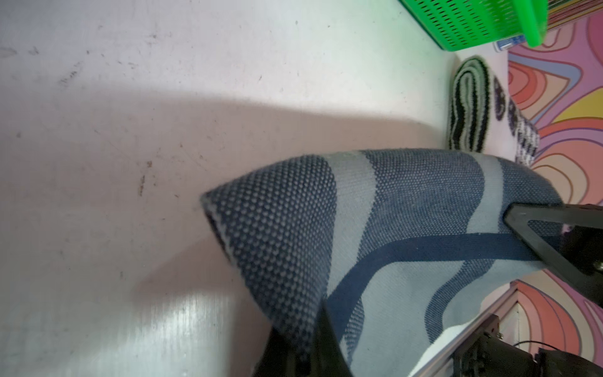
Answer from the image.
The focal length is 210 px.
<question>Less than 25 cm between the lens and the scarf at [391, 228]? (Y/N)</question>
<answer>Y</answer>
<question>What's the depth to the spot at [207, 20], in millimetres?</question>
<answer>129 mm</answer>
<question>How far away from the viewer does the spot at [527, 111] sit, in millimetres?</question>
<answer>553 mm</answer>
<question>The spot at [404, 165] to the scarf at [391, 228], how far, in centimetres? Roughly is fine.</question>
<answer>4 cm</answer>
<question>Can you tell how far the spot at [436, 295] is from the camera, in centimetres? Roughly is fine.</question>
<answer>20 cm</answer>
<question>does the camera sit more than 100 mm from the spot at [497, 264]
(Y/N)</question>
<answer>Y</answer>
